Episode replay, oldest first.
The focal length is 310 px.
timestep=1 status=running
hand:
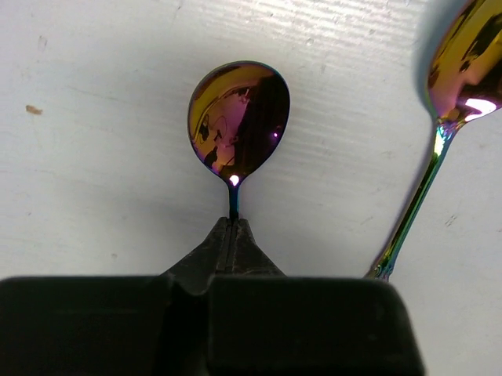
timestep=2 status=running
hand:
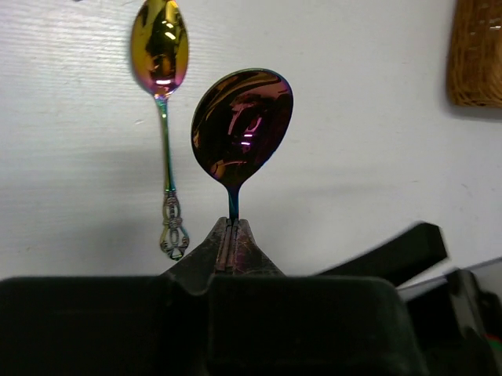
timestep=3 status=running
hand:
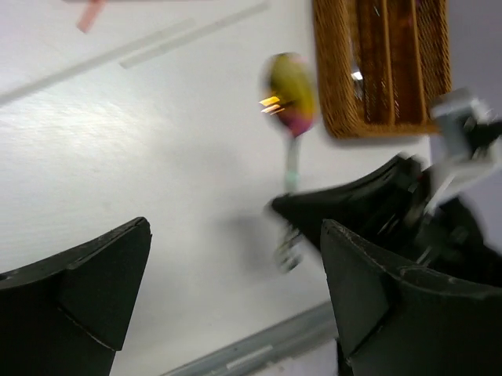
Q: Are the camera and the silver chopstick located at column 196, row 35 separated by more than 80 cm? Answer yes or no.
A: no
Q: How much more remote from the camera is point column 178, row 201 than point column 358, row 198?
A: The additional distance from the camera to point column 178, row 201, beyond point column 358, row 198, is 12.4 cm.
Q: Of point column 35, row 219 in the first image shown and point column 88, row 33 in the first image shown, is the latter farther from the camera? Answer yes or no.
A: no
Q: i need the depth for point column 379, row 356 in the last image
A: From the look of it, point column 379, row 356 in the last image is 8.3 cm from the camera.
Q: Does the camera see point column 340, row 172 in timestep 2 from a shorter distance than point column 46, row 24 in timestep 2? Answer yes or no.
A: no
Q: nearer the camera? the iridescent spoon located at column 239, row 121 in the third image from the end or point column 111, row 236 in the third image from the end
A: In the comparison between the iridescent spoon located at column 239, row 121 in the third image from the end and point column 111, row 236 in the third image from the end, the closer to the camera is the iridescent spoon located at column 239, row 121 in the third image from the end.
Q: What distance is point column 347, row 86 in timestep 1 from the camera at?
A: Point column 347, row 86 in timestep 1 is at a depth of 12.5 cm.
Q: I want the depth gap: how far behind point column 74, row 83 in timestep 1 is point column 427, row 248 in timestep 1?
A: Compared with point column 74, row 83 in timestep 1, point column 427, row 248 in timestep 1 is farther from the lens by 2.6 cm.
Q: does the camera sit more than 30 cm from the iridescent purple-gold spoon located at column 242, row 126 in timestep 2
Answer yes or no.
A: no
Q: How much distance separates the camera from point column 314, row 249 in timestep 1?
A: Point column 314, row 249 in timestep 1 appears at a camera distance of 15.8 cm.
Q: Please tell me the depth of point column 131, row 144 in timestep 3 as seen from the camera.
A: The camera sees point column 131, row 144 in timestep 3 at a depth of 33.3 cm.
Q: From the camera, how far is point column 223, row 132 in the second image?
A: The camera is separated from point column 223, row 132 in the second image by 12.3 cm.
